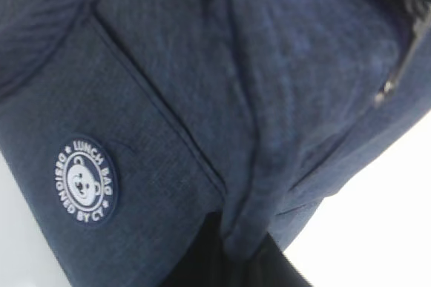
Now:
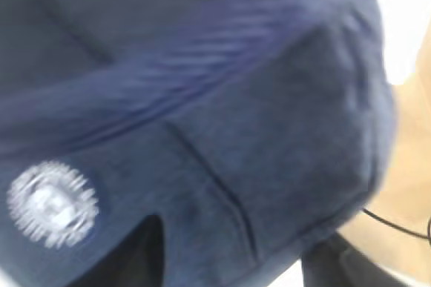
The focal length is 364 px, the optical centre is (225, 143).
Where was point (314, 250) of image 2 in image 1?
on the gripper
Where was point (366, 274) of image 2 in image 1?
on the gripper
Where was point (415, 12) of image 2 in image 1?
out of view
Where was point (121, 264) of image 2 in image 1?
on the gripper
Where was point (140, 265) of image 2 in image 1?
on the gripper
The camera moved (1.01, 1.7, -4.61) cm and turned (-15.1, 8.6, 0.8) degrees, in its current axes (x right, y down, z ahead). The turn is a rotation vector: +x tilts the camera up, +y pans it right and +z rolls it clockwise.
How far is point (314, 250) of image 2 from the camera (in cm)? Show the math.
Match in image 1: it moves with the camera, so can't triangulate
Depth by eye ≈ 10.4 cm
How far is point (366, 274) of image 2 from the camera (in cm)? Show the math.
Match in image 1: it moves with the camera, so can't triangulate
Depth by eye ≈ 8.2 cm
